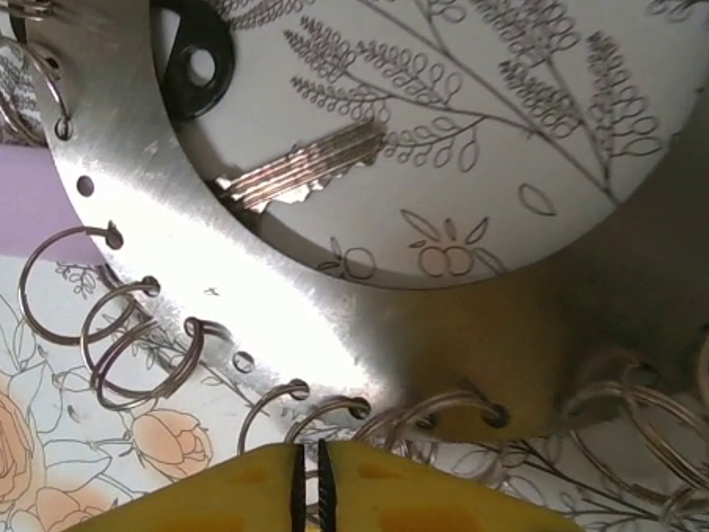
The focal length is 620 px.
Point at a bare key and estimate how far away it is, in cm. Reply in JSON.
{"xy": [287, 181], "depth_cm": 10.8}
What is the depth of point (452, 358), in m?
0.10
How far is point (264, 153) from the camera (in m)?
0.11
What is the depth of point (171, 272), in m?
0.11
